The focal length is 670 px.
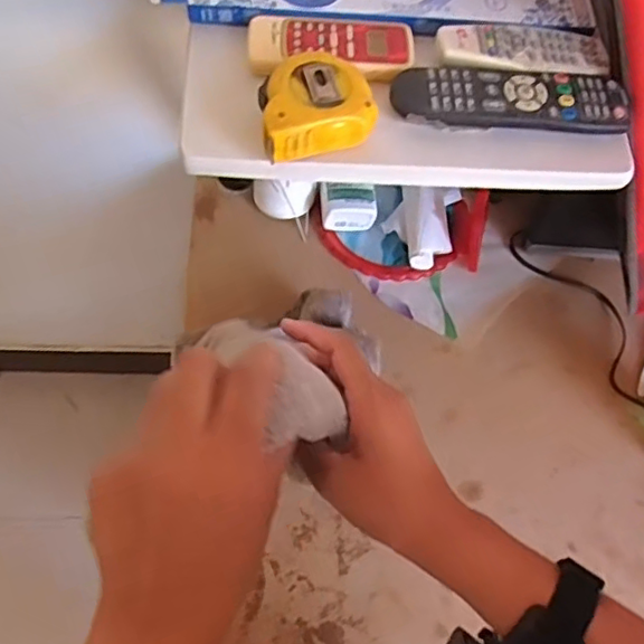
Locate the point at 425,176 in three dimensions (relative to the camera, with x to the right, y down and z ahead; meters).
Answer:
(0.080, -0.113, 0.516)

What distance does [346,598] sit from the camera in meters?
0.594

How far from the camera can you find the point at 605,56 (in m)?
0.549

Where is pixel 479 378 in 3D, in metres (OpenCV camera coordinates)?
(0.162, 0.058, 0.686)

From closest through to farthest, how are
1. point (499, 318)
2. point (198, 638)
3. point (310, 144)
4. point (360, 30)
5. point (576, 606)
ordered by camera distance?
point (198, 638)
point (576, 606)
point (310, 144)
point (360, 30)
point (499, 318)

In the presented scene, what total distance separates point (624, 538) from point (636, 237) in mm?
283

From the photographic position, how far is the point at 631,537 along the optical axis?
24.85 inches

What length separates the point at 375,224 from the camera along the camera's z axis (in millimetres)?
743

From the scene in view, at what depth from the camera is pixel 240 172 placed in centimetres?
49.9

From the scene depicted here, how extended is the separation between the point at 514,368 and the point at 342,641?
314 mm

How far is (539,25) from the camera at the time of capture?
55.3 centimetres

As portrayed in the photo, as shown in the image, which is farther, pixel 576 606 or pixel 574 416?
pixel 574 416

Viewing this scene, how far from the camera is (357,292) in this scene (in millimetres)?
718

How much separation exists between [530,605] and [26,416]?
135.0 centimetres

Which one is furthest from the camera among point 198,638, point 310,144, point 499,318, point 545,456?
point 499,318

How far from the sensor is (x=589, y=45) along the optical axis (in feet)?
1.822

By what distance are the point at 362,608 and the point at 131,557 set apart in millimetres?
383

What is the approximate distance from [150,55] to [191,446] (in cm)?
52.4

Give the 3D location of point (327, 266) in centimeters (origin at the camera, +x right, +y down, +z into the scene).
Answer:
(0.6, -6.1, 72.8)

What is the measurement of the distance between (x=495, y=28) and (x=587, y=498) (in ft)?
1.433

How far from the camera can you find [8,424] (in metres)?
1.442

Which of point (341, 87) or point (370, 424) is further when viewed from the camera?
point (341, 87)
